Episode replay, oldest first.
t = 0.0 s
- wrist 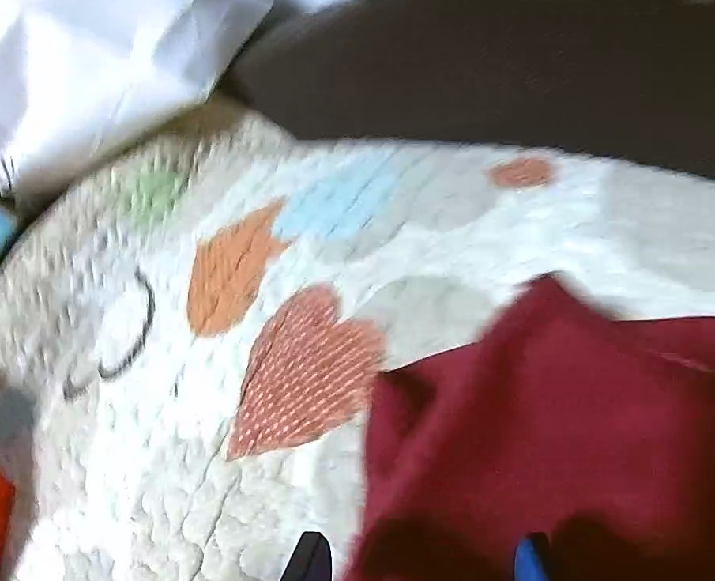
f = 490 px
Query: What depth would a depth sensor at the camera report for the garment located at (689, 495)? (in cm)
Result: 10.8 centimetres
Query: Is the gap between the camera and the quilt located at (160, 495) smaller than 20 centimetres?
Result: nope
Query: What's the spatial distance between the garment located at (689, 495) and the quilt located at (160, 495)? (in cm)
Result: 24.9 centimetres
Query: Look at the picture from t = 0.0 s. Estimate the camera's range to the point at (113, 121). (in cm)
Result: 41.3 centimetres
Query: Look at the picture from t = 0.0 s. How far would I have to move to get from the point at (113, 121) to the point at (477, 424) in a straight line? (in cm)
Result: 44.1 centimetres
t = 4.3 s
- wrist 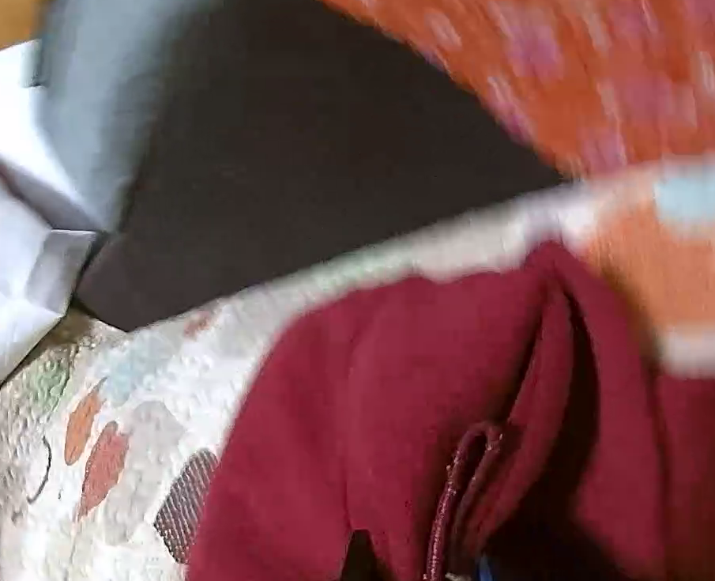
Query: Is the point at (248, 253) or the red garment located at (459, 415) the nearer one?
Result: the red garment located at (459, 415)
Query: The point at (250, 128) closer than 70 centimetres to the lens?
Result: yep
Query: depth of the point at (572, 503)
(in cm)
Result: 12.6 centimetres
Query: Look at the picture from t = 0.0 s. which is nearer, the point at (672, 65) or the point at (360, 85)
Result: the point at (672, 65)
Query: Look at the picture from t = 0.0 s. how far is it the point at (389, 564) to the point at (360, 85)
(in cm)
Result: 33.8 centimetres
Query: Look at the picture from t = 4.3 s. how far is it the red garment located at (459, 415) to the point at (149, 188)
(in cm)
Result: 42.7 centimetres
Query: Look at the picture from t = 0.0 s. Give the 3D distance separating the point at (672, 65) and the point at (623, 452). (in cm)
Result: 21.3 centimetres
